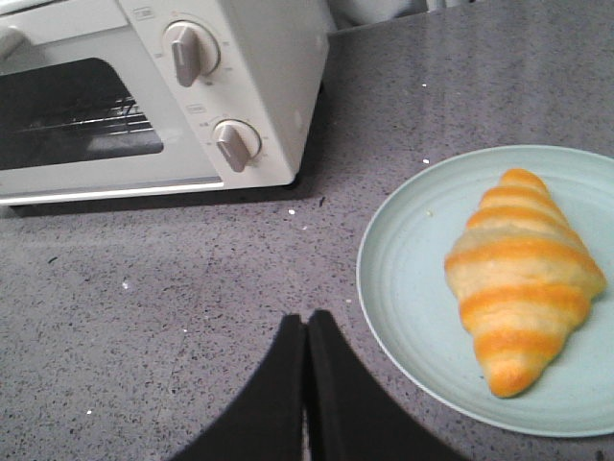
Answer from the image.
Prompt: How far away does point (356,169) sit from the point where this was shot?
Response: 41.6 cm

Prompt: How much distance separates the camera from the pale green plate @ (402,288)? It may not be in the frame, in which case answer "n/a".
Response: 31.7 cm

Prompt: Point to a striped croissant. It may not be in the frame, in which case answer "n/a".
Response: (521,276)

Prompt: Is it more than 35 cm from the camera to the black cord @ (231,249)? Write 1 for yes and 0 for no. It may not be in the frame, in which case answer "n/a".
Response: n/a

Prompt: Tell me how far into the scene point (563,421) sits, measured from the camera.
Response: 23.4 cm

